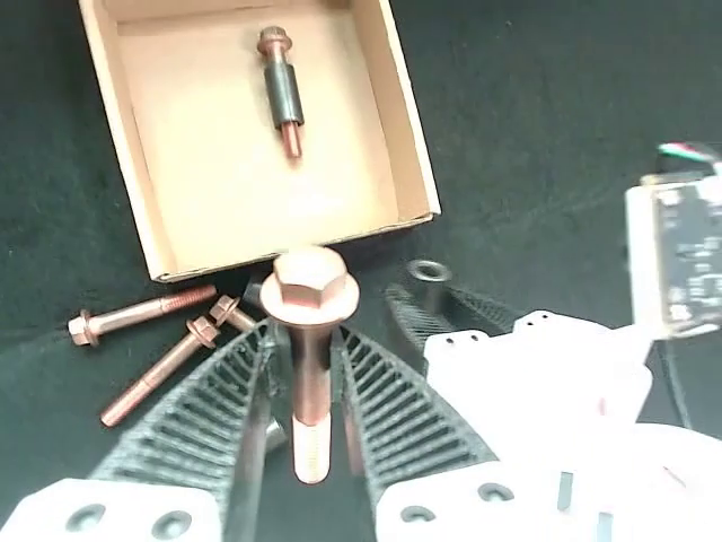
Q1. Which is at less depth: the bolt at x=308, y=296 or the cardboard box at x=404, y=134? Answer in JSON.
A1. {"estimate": "bolt"}

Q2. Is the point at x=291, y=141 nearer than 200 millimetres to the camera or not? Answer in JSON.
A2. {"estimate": false}

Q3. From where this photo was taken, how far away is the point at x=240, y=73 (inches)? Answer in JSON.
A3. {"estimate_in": 11.0}

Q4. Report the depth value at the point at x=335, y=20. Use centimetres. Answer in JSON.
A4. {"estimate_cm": 29.2}

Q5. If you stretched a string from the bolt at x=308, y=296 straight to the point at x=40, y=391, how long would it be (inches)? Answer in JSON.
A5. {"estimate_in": 8.7}

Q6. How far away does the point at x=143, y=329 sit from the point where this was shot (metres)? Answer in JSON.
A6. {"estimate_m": 0.274}

